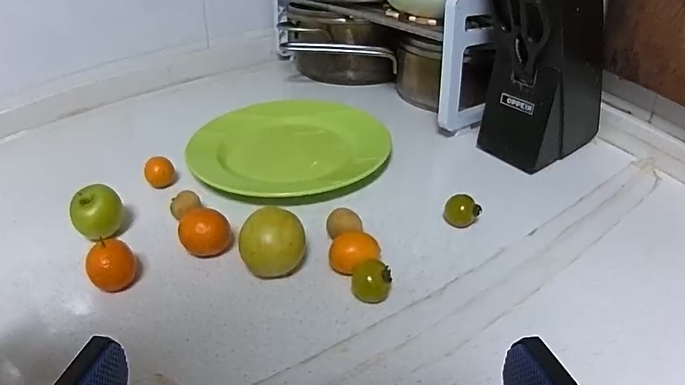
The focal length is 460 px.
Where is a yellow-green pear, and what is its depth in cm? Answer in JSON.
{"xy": [272, 241], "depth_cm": 32.1}
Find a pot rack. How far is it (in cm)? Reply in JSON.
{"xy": [463, 62], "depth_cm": 49.2}
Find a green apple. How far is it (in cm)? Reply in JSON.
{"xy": [97, 209], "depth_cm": 36.0}
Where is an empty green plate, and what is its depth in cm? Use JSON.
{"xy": [288, 150], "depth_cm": 50.1}
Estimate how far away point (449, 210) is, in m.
0.384
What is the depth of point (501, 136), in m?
0.472
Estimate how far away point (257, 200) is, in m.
0.429
